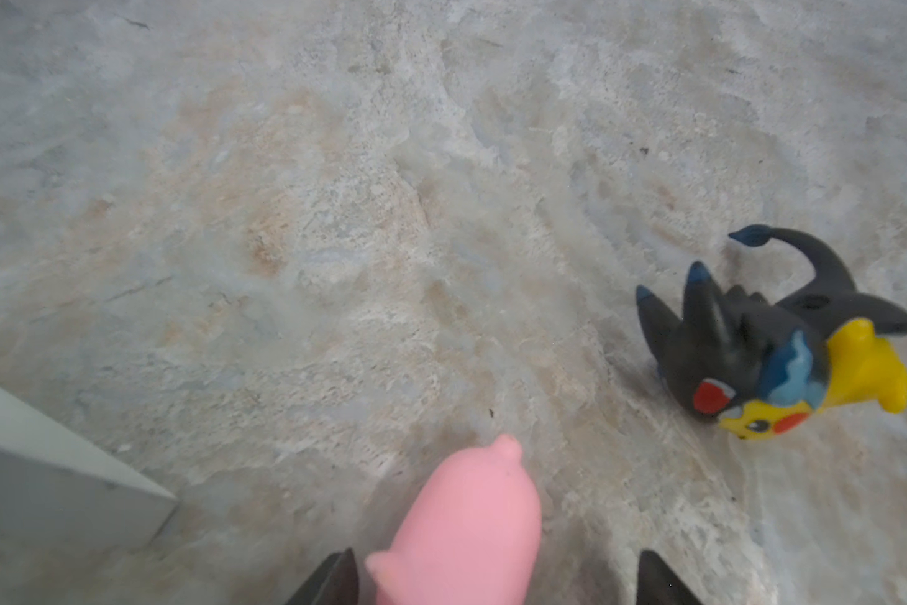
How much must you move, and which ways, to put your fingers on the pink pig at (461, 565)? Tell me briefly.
The fingertips need to go 0.3 inches to the left, 0.4 inches up and 0.3 inches back.
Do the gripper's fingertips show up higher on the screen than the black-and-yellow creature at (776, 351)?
No.
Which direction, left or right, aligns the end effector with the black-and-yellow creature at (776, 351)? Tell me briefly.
Hmm, right.
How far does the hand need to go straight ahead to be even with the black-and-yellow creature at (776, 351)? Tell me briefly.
Around 0.7 inches forward.
